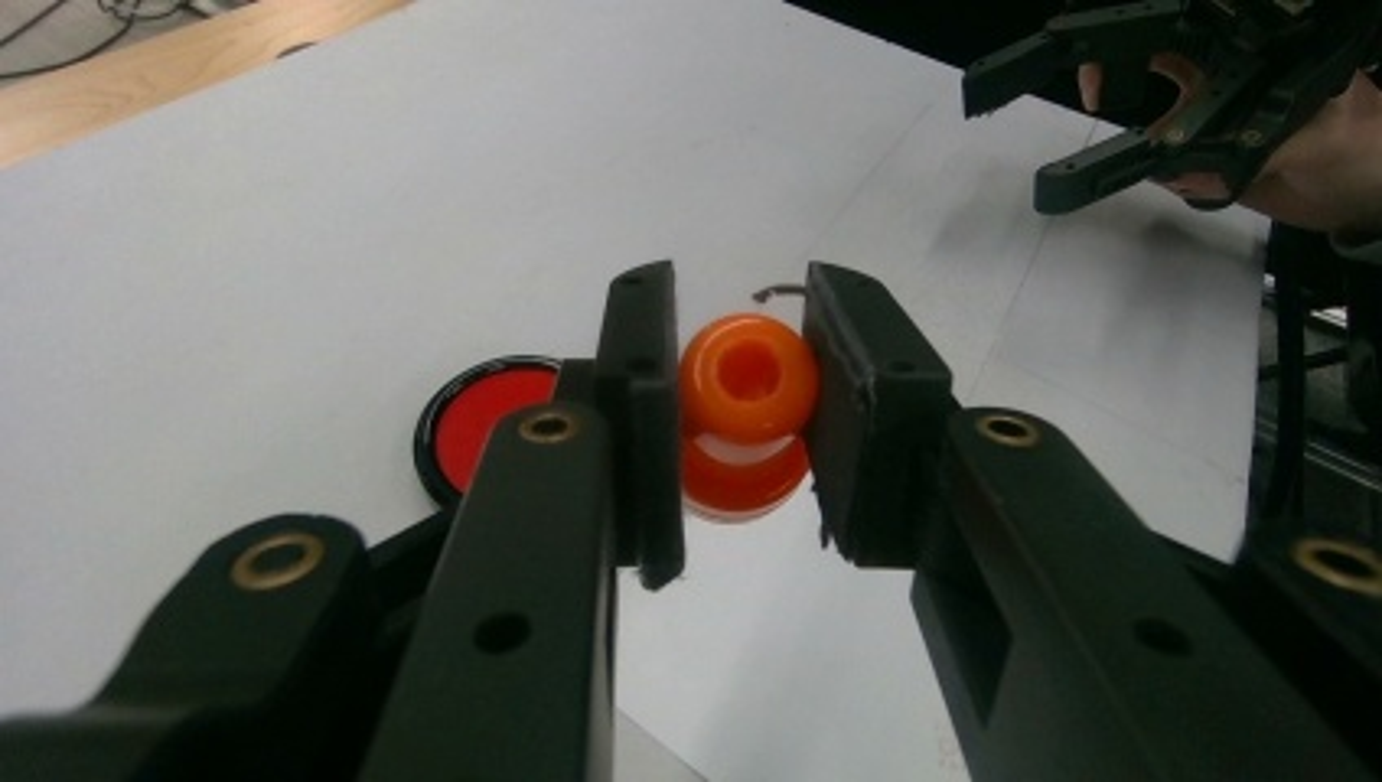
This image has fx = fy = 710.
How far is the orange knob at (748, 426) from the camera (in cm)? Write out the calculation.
Real size ≈ 3.1 cm
Edges: (748, 317), (748, 519)
Size in pixels = 519 - 317 = 202 px
Distance from the camera = focal length * real size / size in pixels = 710 * 3.1 / 202 = 10.9 cm
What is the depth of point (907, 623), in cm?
22.1
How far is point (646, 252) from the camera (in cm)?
31.5
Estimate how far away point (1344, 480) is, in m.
1.16
